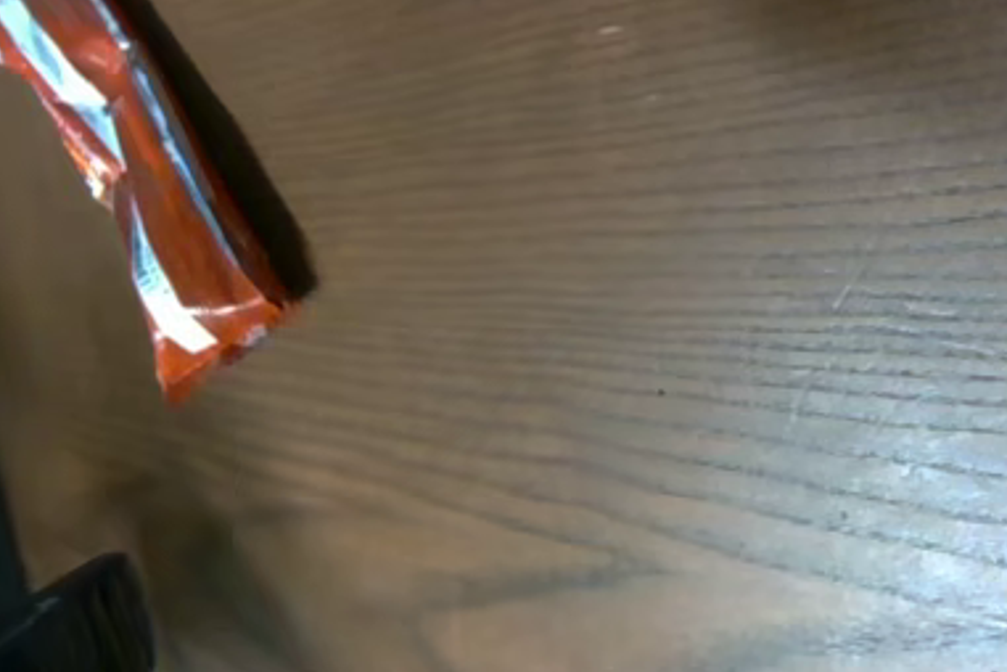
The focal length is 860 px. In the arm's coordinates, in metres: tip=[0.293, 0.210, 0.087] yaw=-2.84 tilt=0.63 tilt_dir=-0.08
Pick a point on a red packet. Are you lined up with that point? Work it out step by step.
Red packet: pixel (33, 6)
Going straight down, the gripper lands at: (841, 378)
Offset right in the picture ≈ -0.244 m
Offset up in the picture ≈ 0.085 m
Picture right, in the arm's axes = (cos(yaw), sin(yaw)) = (cos(-2.84), sin(-2.84)) = (-0.955, -0.297)
Picture up, in the arm's axes = (-sin(yaw), cos(yaw)) = (0.297, -0.955)
Move = offset right × picture right + offset up × picture up = -0.244 × (-0.955, -0.297) + 0.085 × (0.297, -0.955) = (0.258, -0.009) m
Target = tip + move = (0.293, 0.210) + (0.258, -0.009) = (0.551, 0.201) m
Length of the move = √(0.258² + (-0.009)²) = 0.258 m
Lined up (within 0.02 m)? 0.258 ≥ 0.02, so no
